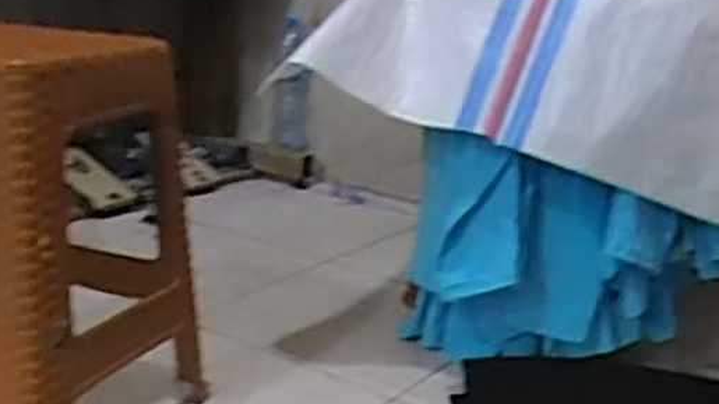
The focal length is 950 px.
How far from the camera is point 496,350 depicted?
52.98 inches

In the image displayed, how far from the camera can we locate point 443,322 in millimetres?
1427

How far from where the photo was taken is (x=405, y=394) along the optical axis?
1261 mm

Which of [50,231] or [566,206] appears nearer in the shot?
[50,231]

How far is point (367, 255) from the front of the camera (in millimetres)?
1661

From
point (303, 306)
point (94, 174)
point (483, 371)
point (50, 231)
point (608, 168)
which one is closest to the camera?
point (50, 231)

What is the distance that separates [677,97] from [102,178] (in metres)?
1.07

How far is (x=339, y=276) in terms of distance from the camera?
5.379 feet

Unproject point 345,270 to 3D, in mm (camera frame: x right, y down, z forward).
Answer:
(-25, 118, 1644)

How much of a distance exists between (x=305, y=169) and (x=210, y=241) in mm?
584

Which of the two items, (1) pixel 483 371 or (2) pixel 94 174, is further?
(2) pixel 94 174

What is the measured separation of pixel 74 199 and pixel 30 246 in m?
0.98

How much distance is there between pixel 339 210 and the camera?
82.48 inches

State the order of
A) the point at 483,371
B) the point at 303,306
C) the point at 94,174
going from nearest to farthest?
1. the point at 483,371
2. the point at 303,306
3. the point at 94,174

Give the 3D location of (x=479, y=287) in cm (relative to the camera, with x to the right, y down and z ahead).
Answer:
(15.4, 11.0, 123.6)

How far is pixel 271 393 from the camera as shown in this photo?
1194 millimetres

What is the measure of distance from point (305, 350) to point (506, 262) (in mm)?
315

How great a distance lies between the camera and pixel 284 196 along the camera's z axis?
2.07 metres

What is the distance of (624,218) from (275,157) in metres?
1.08

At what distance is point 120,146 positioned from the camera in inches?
80.05

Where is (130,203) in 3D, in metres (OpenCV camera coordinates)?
(-0.445, 0.003, 1.823)

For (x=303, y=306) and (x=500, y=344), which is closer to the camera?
(x=500, y=344)

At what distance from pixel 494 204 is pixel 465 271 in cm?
9.6
